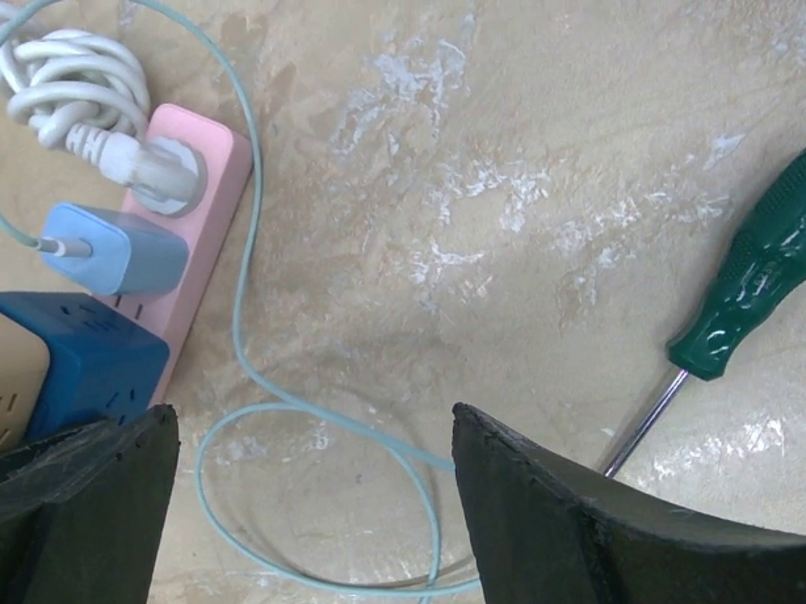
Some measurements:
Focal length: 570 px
Tell me the sideways offset of the green screwdriver relative to the end effector. 15.0 centimetres to the right, roughly.
Tell me which way, left or right, the TCP should go for the dark blue cube. Hmm, left.
Does the TCP fall short of the green screwdriver after 8 centimetres along its heading? Reply YES or NO. NO
How far is the dark blue cube in front of your fingers, counting only the gripper's forward direction? I'd say 5.4 centimetres.
